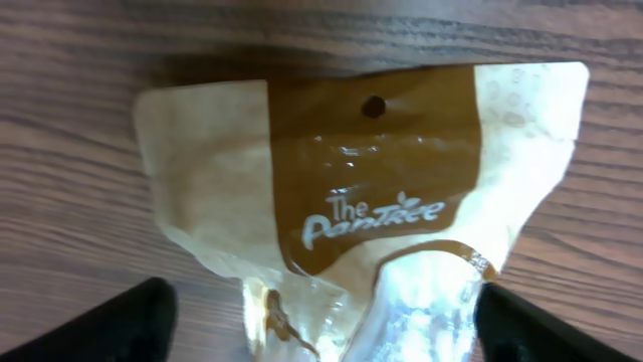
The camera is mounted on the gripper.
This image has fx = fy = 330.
Is the camera closer to pixel <81, 291> than to the brown snack pouch located at <372, 201>? Return a boolean.
=> False
So how far is pixel <602, 252> from the brown snack pouch located at <372, 201>? Roughly is fine.
=> 5 inches.
I'd like the distance from the camera to pixel <522, 303>. Roughly is fine.
=> 3 inches.
How far away does pixel <24, 19> sit from the point where this was shot? Roughly is fine.
=> 4 inches.
please estimate depth for pixel <461, 258>
Roughly is fine.
=> 5 inches.
What is the depth value of pixel <602, 252>? Roughly is fine.
=> 6 inches.
